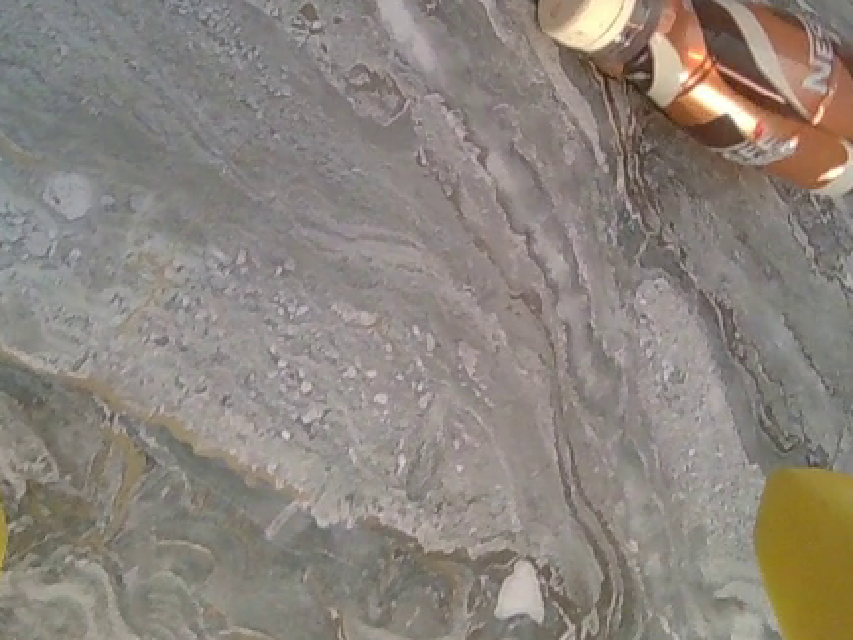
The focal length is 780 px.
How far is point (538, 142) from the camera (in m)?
0.27
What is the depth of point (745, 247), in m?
0.34
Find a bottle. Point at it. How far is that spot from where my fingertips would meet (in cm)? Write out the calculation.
Where the fingertips would meet: at (377, 512), depth ~ 9.3 cm
Bottle: at (753, 77), depth ~ 26.6 cm
Forward = object depth - fingertip depth = 26.6 - 9.3 = 17.3 cm
Right of the fingertips ~ 13.3 cm
Down from the fingertips ~ -8.5 cm
Total distance = sqrt(forward**2 + right**2 + down**2) = sqrt(17.3**2 + 13.3**2 + (-8.5)**2) = 23.4 cm
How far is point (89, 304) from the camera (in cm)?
17.3
